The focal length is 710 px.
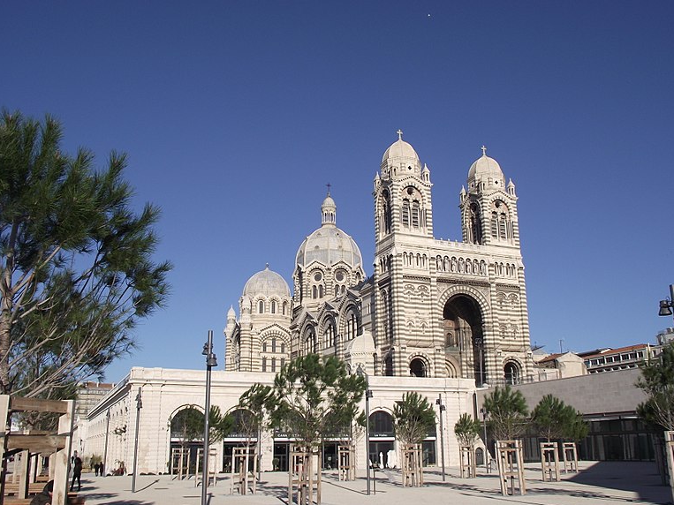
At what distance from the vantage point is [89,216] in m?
16.6

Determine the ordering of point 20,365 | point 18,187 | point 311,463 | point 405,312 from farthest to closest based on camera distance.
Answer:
point 405,312 → point 311,463 → point 20,365 → point 18,187

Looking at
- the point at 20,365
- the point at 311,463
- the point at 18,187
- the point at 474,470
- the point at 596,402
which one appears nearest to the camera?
the point at 18,187

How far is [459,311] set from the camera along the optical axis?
73539 mm

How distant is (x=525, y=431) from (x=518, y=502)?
18853 mm

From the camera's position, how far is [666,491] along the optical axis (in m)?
28.3

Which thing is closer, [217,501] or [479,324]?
[217,501]

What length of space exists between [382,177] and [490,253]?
45.1 ft

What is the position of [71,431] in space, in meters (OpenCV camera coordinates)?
(-5.76, 3.88, 15.34)

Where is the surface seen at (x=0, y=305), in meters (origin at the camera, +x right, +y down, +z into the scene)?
(-7.72, 1.23, 16.22)

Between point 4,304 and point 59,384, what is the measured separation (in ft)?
10.1

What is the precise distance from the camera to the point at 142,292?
735 inches

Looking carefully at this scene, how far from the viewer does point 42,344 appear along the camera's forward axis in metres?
16.5

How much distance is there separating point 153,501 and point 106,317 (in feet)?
42.0

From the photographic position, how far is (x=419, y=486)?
3429cm

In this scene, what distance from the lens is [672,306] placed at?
20.7m

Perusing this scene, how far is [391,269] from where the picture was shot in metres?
67.8

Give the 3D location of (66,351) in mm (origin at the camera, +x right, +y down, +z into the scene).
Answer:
(-6833, 2513, 17884)

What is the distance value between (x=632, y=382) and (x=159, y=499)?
32558 mm

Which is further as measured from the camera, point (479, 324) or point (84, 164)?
point (479, 324)

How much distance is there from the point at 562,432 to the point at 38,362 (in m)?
30.9

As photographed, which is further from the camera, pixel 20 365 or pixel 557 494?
pixel 557 494

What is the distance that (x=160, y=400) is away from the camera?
164ft
